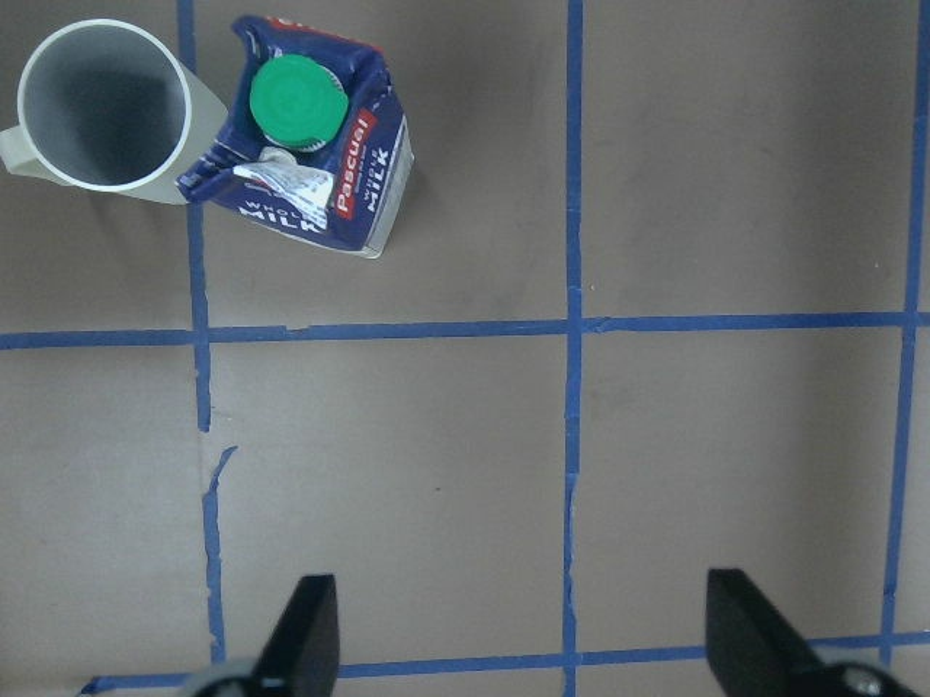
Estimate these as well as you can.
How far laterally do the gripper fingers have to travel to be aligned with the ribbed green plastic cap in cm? left: 7.3
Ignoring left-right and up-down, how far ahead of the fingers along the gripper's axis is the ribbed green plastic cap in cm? 9.7
